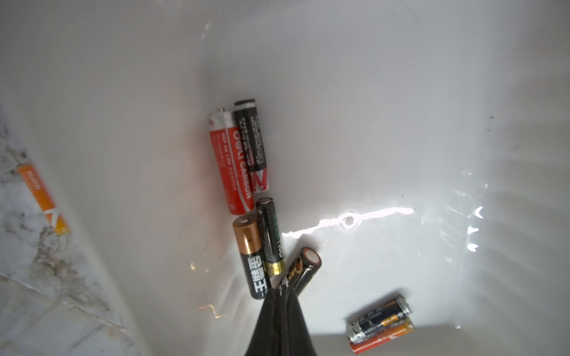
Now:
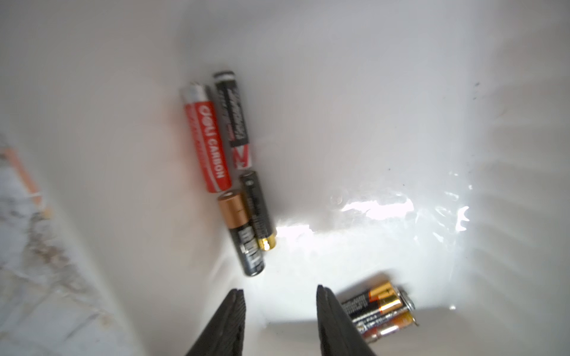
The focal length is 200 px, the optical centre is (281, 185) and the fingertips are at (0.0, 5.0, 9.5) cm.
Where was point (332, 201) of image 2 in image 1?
[343, 222]
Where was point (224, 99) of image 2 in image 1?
[246, 125]
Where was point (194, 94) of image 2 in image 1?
[221, 120]
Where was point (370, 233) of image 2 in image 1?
[379, 252]
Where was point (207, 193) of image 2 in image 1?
[224, 213]
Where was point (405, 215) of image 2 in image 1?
[415, 236]
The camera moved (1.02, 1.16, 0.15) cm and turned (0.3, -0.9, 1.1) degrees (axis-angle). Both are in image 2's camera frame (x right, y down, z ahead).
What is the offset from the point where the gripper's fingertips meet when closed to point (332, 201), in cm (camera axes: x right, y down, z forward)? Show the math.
In image 1: (343, 222)
Lens distortion: small
Corrected for the turn = (343, 222) rotated by (-0.3, 0.9, -1.1) degrees = (347, 222)
Disparity in y = 222 - 201 = 21 px
Pixels from centre = 222 - 185 = 37 px
Depth = (focal length * move down - pixels from centre * move ahead) / disparity = (200 * 1.16 - 37 * 0.15) / 21 = (232 - 5.55) / 21 = 226.45 / 21 = 10.8 cm
Right of the camera = (x - centre x) * depth / focal length = (332 - 281) * 10.8 / 200 = 2.8 cm
Down from the camera = (y - centre y) * depth / focal length = (201 - 185) * 10.8 / 200 = 0.9 cm
From the fingertips = (right, down, depth) - fingertips = (2.8, 0.9, 10.8) - (0.0, 5.0, 9.5) = (2.8, -4.1, 1.3) cm
Is that point where the fingertips would close? no
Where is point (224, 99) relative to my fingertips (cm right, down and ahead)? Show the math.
In image 1: (246, 125)
Lens distortion: small
Corrected for the turn = (246, 125) rotated by (-0.3, 0.9, -1.1) degrees = (248, 127)
Disparity in y = 127 - 99 = 28 px
Pixels from centre = 127 - 185 = -58 px
Depth = (focal length * move down - pixels from centre * move ahead) / disparity = (200 * 1.16 - (-58) * 0.15) / 28 = (232 - (-8.7)) / 28 = 240.7 / 28 = 8.6 cm
Right of the camera: about -2.5 cm
Down from the camera: about -3.5 cm
From the fingertips = (right, down, depth) - fingertips = (-2.5, -3.5, 8.6) - (0.0, 5.0, 9.5) = (-2.5, -8.5, -0.9) cm
Is that point where the fingertips would close? no
